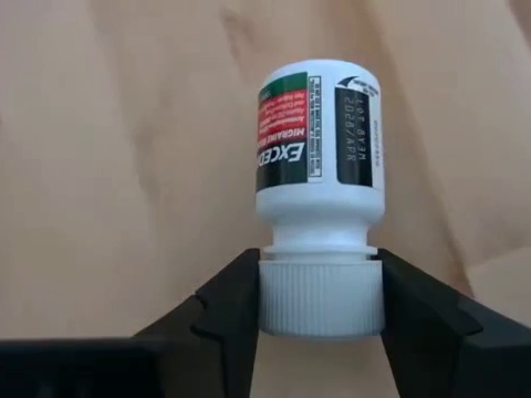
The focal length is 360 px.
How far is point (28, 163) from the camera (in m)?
0.13
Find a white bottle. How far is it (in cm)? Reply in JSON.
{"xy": [319, 136], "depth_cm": 8.7}
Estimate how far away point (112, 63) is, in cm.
13.0
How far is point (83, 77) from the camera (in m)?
0.13
